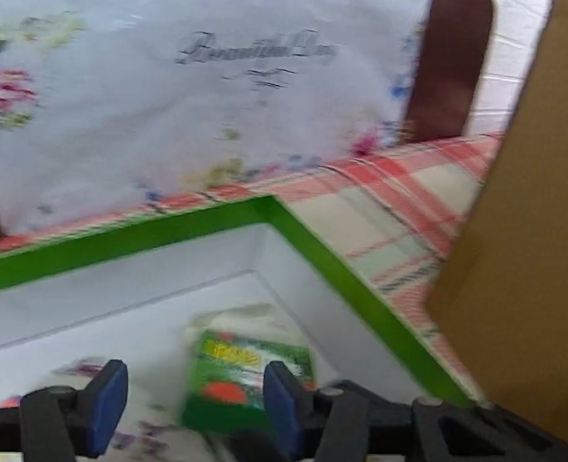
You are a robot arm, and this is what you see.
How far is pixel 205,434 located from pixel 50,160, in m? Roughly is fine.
About 0.23 m
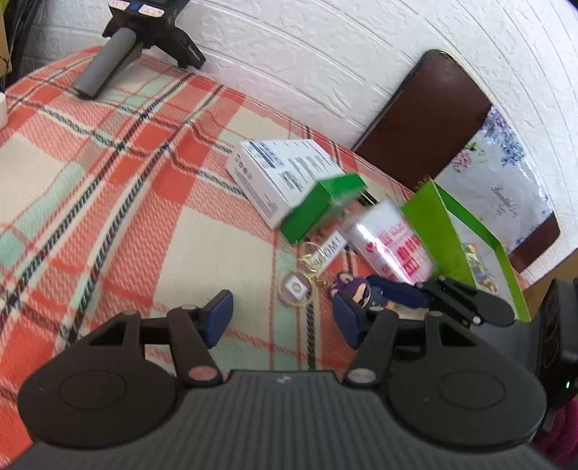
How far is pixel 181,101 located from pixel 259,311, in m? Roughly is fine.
About 0.25 m
